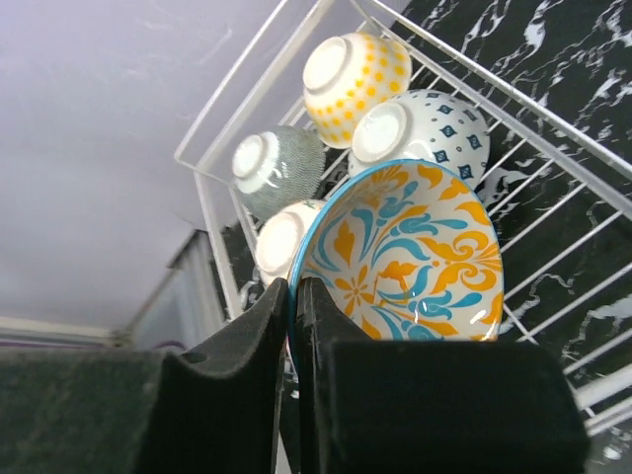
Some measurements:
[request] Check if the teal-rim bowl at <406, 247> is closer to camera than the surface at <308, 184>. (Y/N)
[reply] Y
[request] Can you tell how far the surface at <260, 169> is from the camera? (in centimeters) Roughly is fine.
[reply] It's about 39 cm away.
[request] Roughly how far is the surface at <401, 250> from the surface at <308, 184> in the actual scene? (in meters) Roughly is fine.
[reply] Just about 0.20 m.
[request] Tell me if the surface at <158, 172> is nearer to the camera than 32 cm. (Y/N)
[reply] N
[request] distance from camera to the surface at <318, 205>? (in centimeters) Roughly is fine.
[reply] Approximately 34 cm.
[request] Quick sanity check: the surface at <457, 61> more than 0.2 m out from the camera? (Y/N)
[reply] Y
